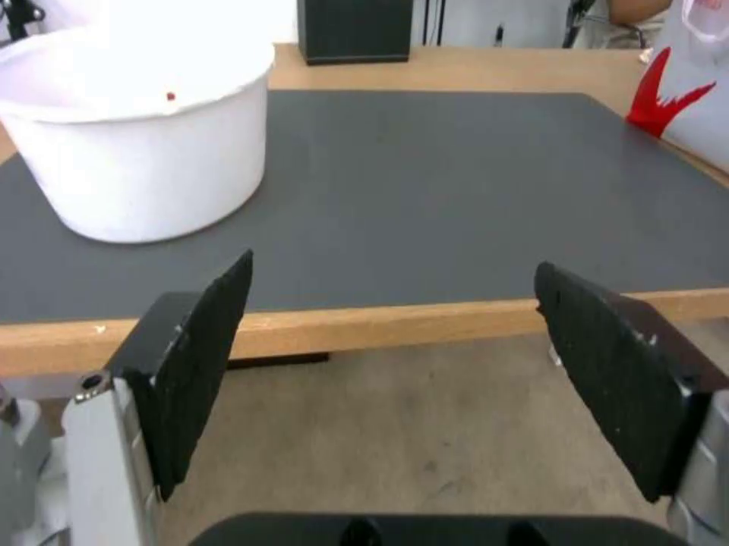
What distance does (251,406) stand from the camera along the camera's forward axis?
114.3 cm

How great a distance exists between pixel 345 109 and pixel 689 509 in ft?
1.67

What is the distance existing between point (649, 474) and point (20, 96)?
0.45m

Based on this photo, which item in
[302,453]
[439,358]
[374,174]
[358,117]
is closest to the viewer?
[374,174]

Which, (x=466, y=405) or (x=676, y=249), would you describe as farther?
(x=466, y=405)

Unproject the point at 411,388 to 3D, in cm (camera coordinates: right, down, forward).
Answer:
(15.2, 27.2, 119.1)

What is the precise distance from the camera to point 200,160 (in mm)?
286

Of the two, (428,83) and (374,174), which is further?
(428,83)

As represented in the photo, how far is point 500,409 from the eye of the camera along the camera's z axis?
3.759 ft

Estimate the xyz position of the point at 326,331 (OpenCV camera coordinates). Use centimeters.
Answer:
(-2.8, 3.0, 26.9)

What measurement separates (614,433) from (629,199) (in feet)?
1.26

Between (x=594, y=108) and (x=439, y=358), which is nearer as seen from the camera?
(x=594, y=108)

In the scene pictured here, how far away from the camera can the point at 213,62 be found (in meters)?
0.41

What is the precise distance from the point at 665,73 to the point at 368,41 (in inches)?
17.77

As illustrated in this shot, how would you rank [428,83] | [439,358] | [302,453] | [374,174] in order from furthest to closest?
[439,358], [302,453], [428,83], [374,174]

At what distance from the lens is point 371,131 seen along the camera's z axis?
476 mm

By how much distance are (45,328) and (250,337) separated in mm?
136

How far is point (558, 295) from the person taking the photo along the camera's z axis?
109 mm

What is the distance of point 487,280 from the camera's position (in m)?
0.30

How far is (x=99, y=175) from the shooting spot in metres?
0.26

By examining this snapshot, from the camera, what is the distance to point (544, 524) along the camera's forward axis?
1.90 inches

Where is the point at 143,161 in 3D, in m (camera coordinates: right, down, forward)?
(-0.158, -0.061, 0.263)
